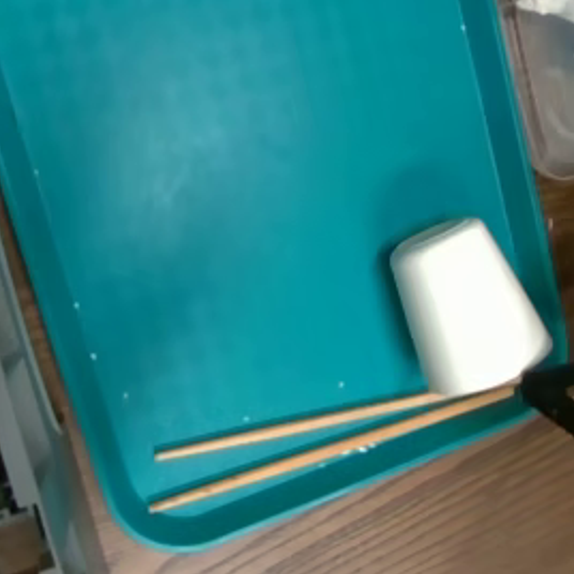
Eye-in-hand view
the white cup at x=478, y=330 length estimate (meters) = 0.095
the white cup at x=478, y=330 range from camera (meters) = 0.384
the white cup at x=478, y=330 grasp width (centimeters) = 6.6
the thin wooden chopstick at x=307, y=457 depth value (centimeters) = 42.2
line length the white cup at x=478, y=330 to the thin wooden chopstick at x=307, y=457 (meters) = 0.130
